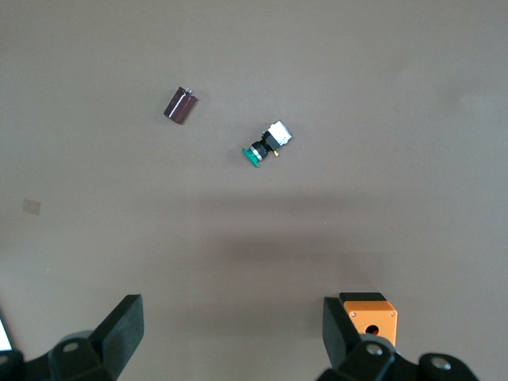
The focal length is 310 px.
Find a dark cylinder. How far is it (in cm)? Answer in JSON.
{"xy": [181, 104], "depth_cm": 48.0}
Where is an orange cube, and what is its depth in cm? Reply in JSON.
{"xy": [370, 315], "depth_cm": 48.6}
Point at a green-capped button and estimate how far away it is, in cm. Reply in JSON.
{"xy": [267, 145], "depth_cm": 48.7}
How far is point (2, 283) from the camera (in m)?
0.553
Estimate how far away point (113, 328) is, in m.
0.119
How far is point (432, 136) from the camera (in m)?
0.502
